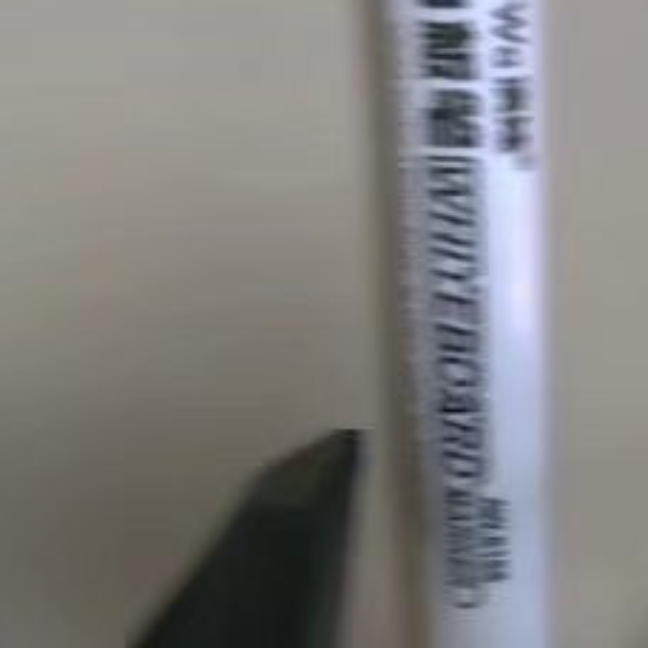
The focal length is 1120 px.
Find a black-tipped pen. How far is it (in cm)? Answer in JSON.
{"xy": [470, 308], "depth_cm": 11.8}
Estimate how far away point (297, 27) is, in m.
0.116
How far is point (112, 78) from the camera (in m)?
0.120
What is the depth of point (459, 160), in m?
0.112
